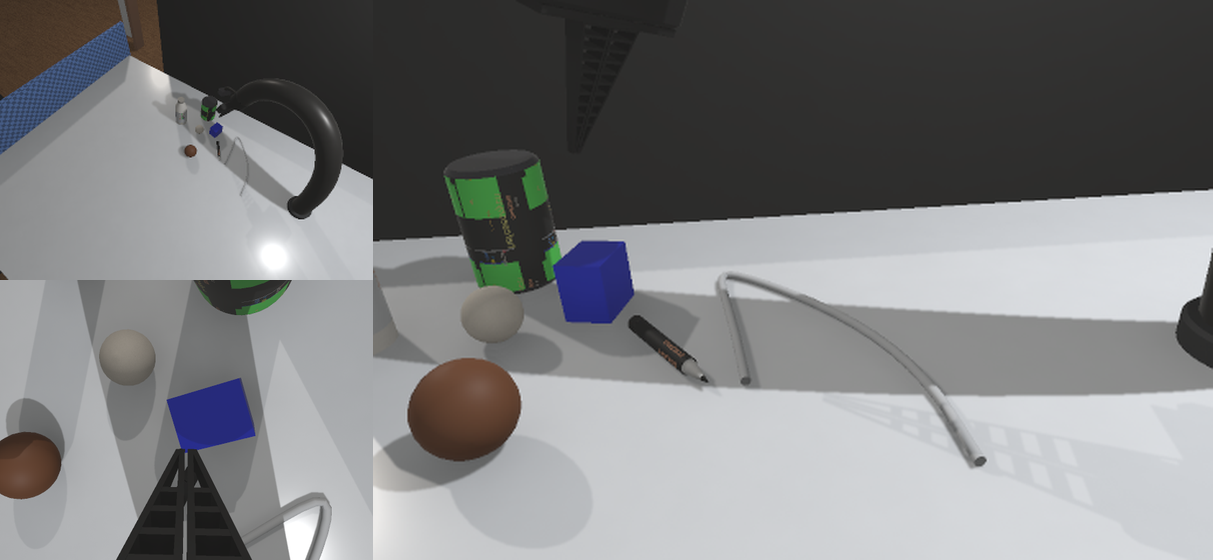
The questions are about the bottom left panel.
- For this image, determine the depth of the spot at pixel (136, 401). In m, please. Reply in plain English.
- The distance between the lens and the spot at pixel (136, 401) is 0.247 m.
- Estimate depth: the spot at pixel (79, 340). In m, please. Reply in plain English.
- Along the camera's viewing axis, the spot at pixel (79, 340) is 0.249 m out.
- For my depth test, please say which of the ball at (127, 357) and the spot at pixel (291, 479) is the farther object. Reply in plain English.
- From the camera's viewpoint, the farther of the ball at (127, 357) and the spot at pixel (291, 479) is the spot at pixel (291, 479).
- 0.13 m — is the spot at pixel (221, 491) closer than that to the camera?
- no
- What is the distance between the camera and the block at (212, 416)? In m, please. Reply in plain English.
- The depth of the block at (212, 416) is 0.185 m.
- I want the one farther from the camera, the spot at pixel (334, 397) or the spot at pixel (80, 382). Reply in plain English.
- Of the pair the spot at pixel (334, 397) and the spot at pixel (80, 382), the one farther out is the spot at pixel (80, 382).
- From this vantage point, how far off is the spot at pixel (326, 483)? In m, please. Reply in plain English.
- The picture puts the spot at pixel (326, 483) at a depth of 0.224 m.
